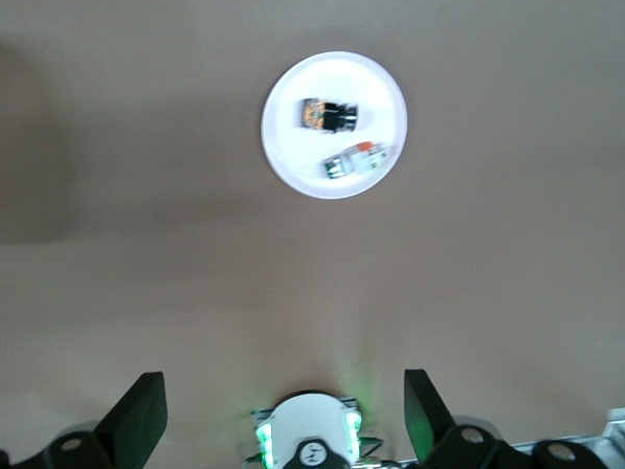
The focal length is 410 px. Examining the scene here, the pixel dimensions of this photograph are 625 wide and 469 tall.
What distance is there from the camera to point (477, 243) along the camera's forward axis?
2.050 ft

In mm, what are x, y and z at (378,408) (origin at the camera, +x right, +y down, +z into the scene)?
(122, 322, 750)

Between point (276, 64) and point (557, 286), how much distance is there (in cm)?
57.3

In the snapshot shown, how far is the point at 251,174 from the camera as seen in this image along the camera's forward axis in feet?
1.776

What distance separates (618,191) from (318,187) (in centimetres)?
46.2

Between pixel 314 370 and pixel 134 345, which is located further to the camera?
pixel 314 370

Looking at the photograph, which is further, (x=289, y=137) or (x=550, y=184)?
(x=550, y=184)

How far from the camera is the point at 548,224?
624mm

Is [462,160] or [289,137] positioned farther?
[462,160]

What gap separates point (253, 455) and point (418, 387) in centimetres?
74.4

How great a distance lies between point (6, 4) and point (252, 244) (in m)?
0.390

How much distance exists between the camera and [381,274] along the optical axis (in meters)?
0.628

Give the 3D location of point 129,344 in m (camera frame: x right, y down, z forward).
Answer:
(-0.287, 0.173, 0.632)

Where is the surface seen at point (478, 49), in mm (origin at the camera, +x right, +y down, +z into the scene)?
(210, -233, 506)

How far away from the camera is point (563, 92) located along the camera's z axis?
541mm

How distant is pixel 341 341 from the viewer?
67.5cm

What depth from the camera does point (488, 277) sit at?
2.144ft

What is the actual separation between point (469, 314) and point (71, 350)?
0.642 m

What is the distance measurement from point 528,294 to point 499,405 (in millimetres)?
254

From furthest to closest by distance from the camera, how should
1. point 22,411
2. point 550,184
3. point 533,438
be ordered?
1. point 533,438
2. point 22,411
3. point 550,184

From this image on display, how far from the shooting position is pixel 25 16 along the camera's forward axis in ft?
1.442

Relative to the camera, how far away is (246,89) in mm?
497

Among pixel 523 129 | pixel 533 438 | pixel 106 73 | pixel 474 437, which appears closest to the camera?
pixel 474 437
